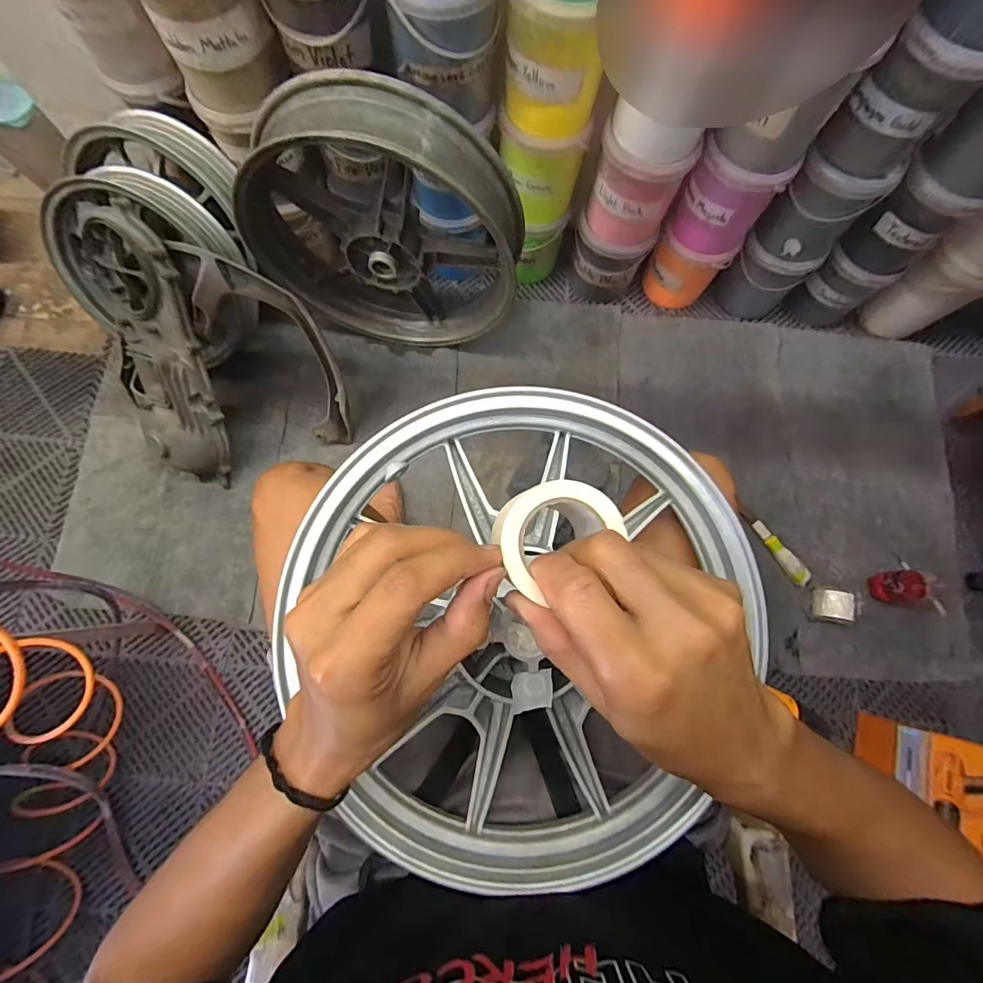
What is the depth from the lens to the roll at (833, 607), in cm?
86.0
